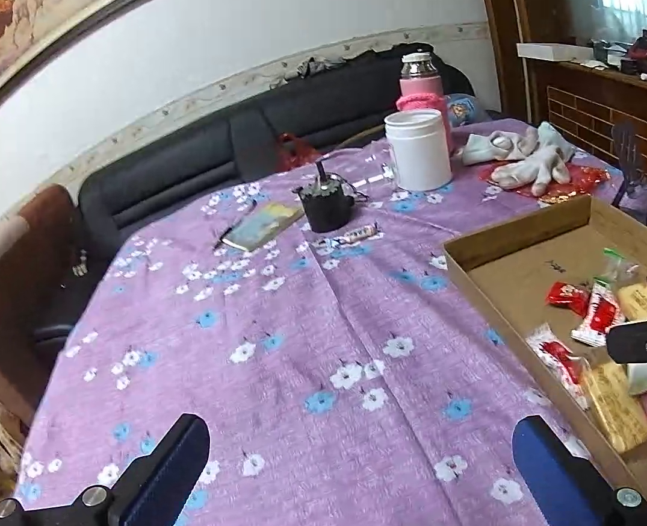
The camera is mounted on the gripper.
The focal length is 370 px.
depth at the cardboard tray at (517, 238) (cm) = 34.0
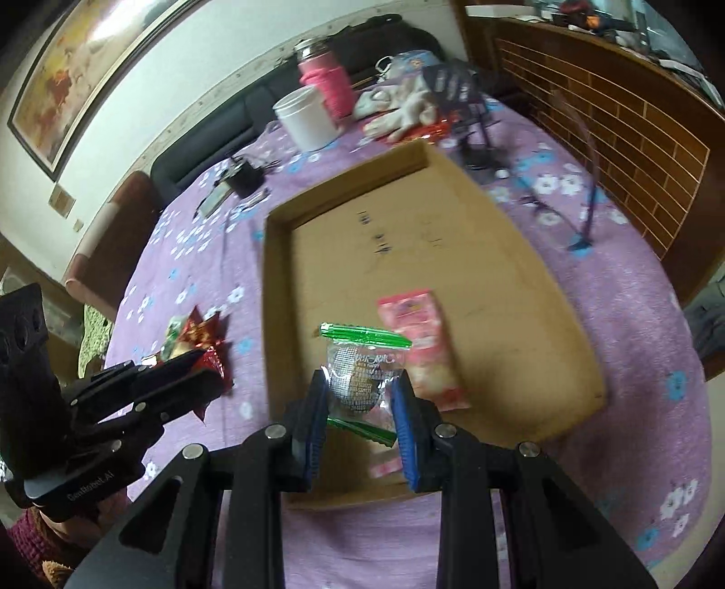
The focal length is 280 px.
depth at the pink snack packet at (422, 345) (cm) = 17.7
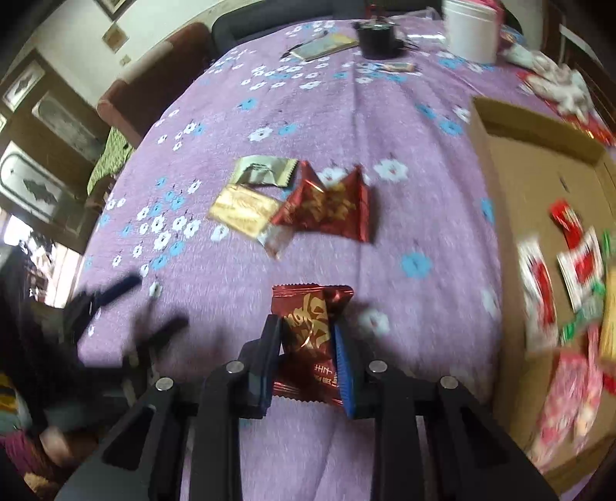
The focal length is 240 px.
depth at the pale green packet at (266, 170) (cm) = 18.4
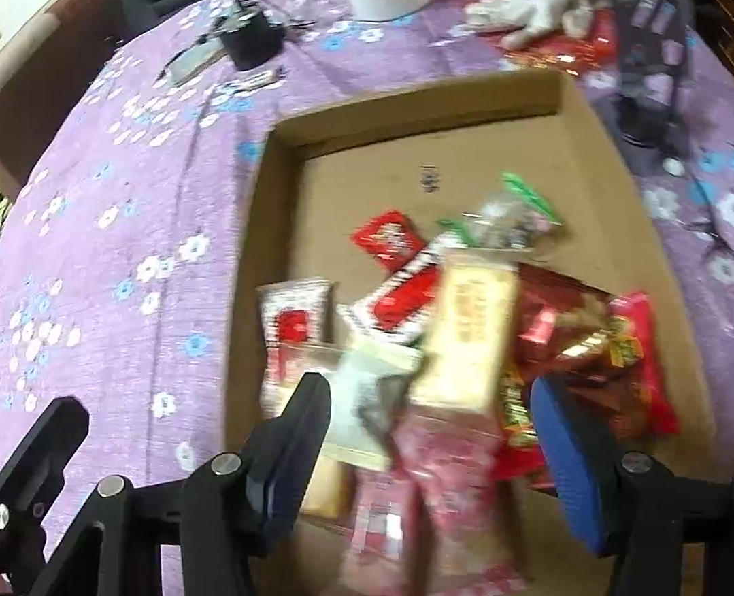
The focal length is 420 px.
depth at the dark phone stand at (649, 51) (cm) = 16.3
